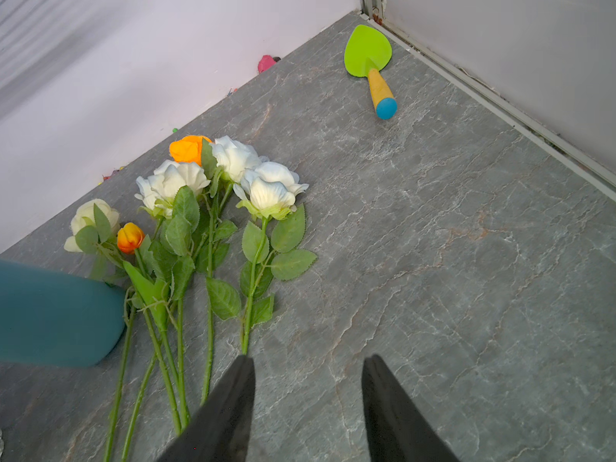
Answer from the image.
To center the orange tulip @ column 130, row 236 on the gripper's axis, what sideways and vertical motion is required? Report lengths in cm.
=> Left by 24.0 cm; down by 8.2 cm
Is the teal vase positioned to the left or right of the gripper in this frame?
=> Left
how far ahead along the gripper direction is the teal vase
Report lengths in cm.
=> Around 11.8 cm
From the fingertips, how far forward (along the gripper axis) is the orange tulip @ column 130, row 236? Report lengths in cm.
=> Around 24.3 cm
